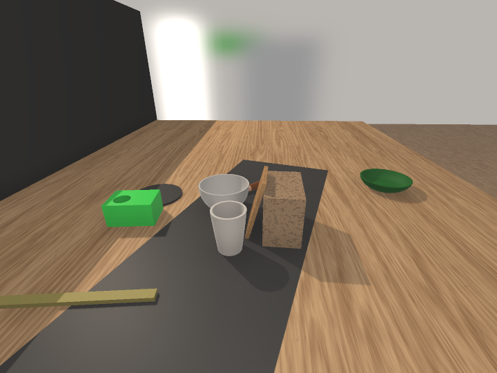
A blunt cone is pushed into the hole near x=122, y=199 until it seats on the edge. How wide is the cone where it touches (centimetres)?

3

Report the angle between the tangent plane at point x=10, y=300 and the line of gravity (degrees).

90

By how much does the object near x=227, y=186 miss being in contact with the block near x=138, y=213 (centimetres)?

7

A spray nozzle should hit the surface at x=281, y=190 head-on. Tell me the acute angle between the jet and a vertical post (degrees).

0

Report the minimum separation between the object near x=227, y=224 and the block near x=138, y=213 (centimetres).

12

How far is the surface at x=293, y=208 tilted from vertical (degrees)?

0

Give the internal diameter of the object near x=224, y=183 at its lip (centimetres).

8

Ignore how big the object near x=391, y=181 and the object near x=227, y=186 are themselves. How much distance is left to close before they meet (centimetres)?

24

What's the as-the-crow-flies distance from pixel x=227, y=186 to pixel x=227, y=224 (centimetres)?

18

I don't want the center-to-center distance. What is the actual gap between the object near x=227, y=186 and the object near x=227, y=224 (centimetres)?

5

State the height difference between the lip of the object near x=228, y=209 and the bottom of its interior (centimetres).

6

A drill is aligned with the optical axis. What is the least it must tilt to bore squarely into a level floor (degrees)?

64

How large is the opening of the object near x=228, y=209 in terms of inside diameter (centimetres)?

4

